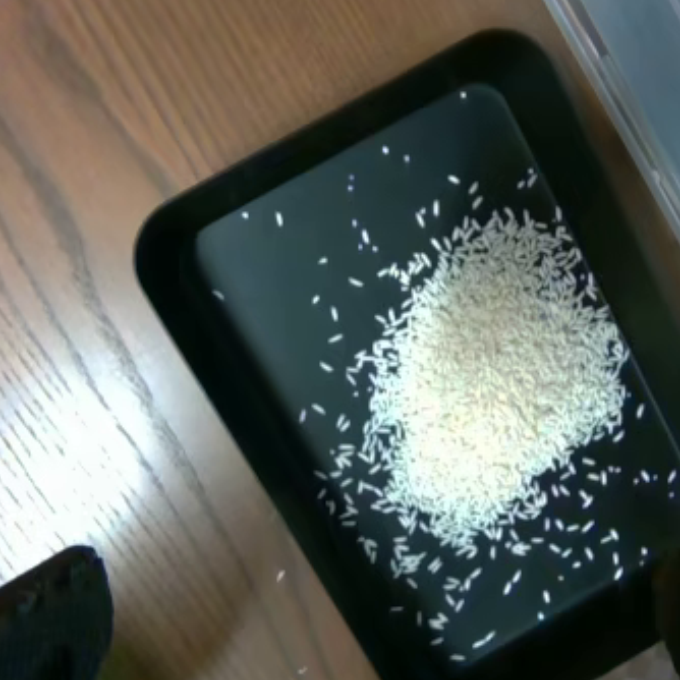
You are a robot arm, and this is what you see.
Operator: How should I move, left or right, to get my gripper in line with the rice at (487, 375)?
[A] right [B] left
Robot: A
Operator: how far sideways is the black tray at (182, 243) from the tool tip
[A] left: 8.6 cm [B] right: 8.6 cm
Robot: A
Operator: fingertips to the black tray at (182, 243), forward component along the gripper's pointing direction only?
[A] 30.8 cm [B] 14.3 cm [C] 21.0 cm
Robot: C
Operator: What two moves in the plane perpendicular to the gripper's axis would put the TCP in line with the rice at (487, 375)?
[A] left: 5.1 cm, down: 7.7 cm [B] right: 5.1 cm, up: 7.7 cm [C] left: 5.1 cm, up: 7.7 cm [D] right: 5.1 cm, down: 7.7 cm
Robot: D
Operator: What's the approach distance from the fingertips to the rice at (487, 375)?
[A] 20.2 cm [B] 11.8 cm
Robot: A
